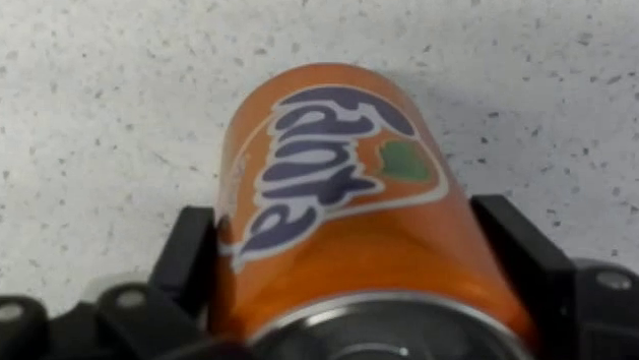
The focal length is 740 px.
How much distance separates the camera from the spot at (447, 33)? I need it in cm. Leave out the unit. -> 22.1
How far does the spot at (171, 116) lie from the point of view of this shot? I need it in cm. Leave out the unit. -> 22.7
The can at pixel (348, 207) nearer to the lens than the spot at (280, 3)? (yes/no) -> yes
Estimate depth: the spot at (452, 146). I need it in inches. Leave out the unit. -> 9.5
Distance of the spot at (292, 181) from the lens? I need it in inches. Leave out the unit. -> 5.9
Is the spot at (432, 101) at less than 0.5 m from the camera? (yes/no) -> yes
